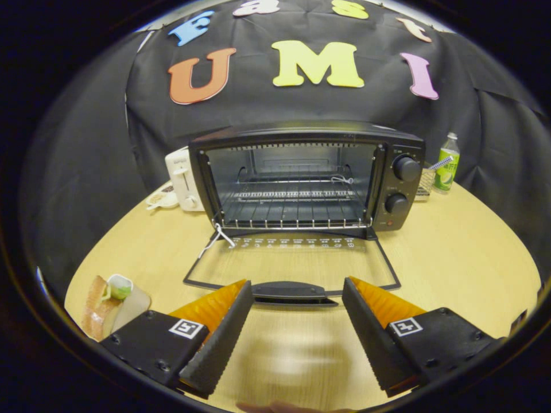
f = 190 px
the white toaster @ <183, 178> to the spot at <253, 97> dist: 18.5 inches.
the spot at <256, 110> compared to the white toaster @ <183, 178>, nearer: The white toaster @ <183, 178>.
nearer to lens (the spot at <414, 144> / the spot at <352, 115>): The spot at <414, 144>.
camera range to the spot at <315, 228>: 11.2 inches.
